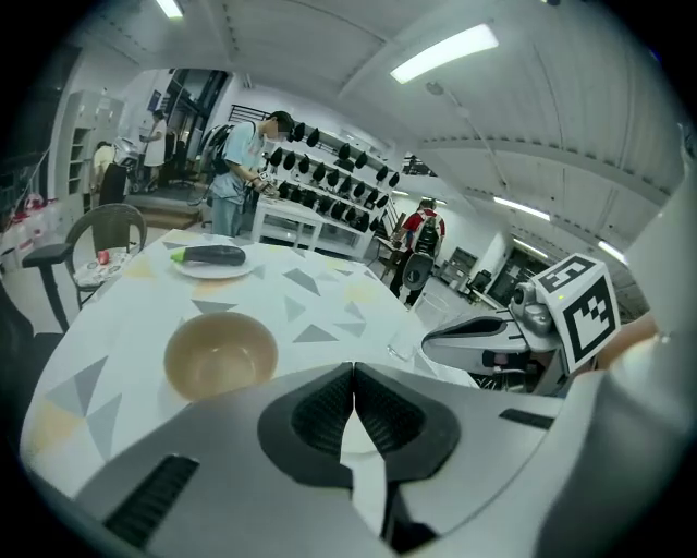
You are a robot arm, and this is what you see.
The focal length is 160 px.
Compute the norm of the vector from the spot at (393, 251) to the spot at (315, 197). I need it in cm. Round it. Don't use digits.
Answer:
One hundred forty-one centimetres.
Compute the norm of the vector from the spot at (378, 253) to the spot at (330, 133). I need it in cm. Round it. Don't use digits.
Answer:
Two hundred seven centimetres.
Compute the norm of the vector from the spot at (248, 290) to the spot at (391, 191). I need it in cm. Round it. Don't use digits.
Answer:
Two hundred ninety-two centimetres.
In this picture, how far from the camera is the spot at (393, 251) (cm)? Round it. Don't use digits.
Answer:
Two hundred forty-one centimetres.
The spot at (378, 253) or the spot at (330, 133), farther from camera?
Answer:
The spot at (378, 253).
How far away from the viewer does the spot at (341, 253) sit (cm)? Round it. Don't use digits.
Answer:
Three hundred seven centimetres.
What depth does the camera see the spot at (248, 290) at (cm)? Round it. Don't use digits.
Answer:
Twenty-nine centimetres.
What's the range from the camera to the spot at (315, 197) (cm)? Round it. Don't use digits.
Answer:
Two hundred twenty-three centimetres.
